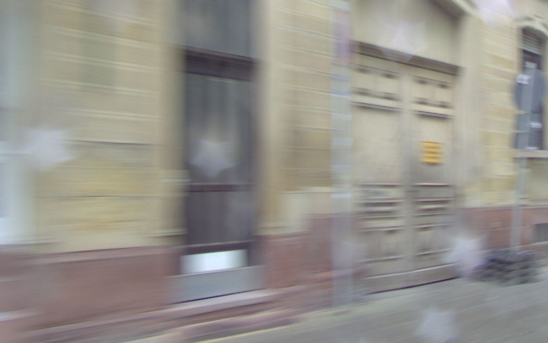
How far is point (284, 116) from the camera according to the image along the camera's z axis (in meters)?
5.41

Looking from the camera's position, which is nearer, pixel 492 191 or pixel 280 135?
pixel 280 135

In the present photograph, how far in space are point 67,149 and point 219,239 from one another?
5.30 ft

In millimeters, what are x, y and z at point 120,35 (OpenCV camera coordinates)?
(-1256, -1087, 4574)

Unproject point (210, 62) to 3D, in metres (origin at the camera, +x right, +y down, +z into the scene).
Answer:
(-0.60, -1.00, 5.17)

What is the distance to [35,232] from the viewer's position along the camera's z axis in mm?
4152

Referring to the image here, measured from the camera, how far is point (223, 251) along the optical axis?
17.1ft

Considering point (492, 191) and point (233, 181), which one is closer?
point (233, 181)

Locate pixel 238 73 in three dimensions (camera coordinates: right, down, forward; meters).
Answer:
(-0.34, -0.94, 5.36)

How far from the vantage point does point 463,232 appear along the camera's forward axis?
287 inches

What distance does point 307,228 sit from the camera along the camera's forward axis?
5512 millimetres

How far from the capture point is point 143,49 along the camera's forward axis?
4688mm

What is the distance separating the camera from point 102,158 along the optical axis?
175 inches

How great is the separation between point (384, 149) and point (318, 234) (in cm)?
169

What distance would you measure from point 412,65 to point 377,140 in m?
1.22

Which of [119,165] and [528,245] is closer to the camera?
[119,165]

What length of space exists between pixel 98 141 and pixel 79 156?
0.19 meters

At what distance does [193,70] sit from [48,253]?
6.58 feet

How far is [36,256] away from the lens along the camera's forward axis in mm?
4118

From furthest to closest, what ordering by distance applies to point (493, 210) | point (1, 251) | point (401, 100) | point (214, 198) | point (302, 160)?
1. point (493, 210)
2. point (401, 100)
3. point (302, 160)
4. point (214, 198)
5. point (1, 251)

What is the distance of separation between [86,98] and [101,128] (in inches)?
10.0

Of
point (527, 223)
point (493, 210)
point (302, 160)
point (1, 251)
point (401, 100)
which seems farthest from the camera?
point (527, 223)

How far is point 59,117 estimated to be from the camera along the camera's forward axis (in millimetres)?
4273
